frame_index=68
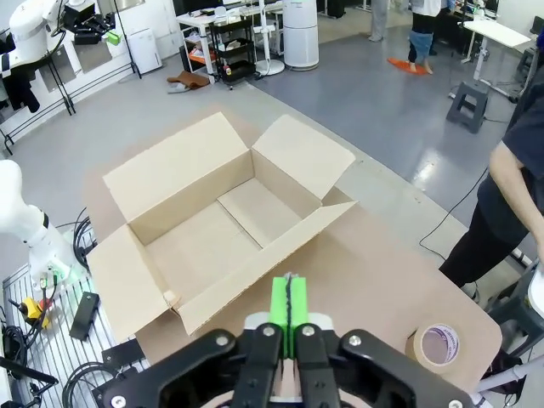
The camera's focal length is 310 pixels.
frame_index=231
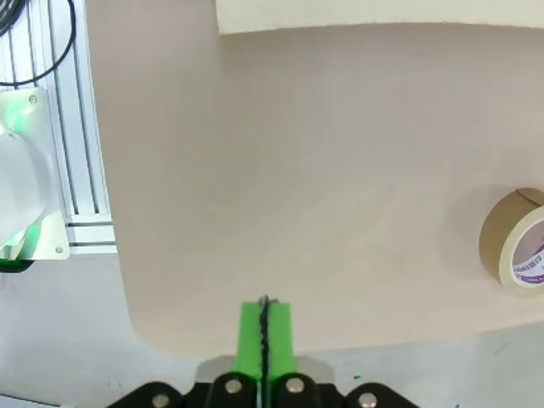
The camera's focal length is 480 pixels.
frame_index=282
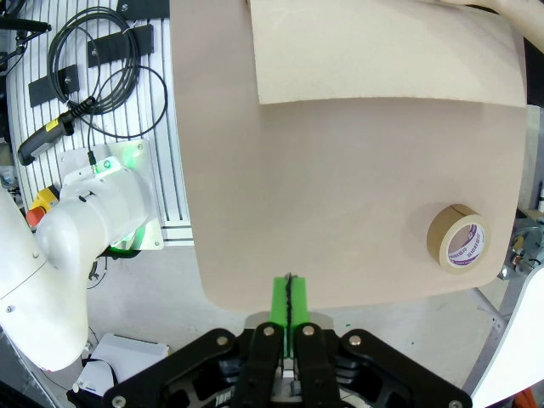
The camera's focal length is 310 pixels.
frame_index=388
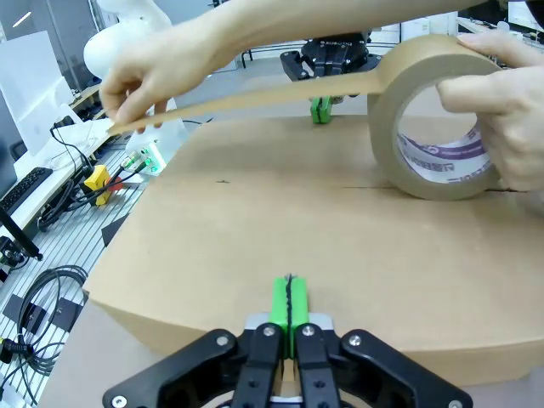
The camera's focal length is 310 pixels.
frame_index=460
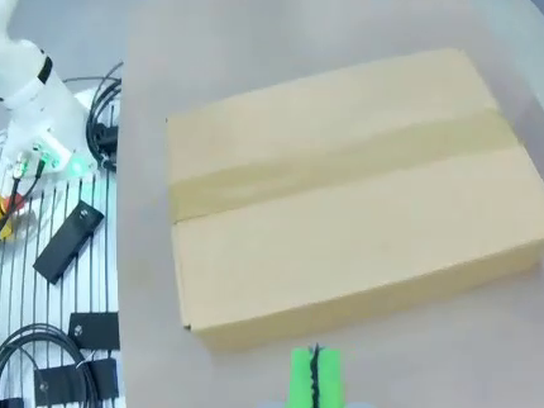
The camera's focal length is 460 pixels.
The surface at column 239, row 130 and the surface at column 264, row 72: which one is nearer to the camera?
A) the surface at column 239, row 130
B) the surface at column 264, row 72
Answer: A)
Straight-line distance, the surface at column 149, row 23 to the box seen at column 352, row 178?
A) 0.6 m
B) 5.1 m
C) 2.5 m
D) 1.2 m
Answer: A)
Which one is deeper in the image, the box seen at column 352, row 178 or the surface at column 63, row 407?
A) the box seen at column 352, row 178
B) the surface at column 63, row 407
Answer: B)
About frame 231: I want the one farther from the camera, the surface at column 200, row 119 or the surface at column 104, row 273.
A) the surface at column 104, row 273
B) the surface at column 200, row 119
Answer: A)
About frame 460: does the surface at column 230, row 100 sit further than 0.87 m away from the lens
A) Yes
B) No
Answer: B)
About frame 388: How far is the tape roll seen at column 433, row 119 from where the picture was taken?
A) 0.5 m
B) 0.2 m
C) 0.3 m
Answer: C)
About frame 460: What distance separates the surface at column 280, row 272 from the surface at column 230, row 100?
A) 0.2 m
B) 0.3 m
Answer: A)
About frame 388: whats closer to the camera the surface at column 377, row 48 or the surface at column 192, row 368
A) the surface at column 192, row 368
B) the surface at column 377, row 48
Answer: A)
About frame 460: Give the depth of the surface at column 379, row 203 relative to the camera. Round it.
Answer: 0.4 m
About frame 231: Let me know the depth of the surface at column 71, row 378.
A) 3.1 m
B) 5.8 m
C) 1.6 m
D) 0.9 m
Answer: C)
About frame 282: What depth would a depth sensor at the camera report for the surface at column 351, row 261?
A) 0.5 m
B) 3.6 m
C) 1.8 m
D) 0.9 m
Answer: A)
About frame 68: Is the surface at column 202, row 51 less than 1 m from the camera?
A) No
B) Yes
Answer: A)
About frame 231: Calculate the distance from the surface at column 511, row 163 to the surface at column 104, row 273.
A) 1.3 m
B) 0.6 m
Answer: A)
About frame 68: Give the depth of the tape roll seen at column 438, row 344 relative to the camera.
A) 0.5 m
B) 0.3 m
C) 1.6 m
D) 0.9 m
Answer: A)
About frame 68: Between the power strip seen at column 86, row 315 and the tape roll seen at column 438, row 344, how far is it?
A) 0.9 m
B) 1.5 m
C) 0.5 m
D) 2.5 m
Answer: A)
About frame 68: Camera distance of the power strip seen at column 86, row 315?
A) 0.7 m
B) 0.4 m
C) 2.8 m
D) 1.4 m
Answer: A)
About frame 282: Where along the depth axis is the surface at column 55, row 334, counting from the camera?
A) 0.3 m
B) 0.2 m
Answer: A)
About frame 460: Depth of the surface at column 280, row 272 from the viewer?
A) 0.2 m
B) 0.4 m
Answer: B)
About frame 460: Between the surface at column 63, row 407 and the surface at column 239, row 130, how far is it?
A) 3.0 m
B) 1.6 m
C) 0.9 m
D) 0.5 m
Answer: D)
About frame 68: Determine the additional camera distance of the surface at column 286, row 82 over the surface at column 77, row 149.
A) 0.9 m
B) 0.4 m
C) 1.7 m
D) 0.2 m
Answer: B)
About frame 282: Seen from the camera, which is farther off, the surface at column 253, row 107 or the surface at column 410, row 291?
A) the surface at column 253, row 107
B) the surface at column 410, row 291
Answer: B)
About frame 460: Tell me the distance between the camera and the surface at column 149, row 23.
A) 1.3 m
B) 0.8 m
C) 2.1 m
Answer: B)
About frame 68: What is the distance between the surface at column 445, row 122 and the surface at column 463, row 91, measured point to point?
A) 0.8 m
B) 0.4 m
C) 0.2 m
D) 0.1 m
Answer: B)
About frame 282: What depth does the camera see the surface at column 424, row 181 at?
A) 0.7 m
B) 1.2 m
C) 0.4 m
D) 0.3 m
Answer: C)
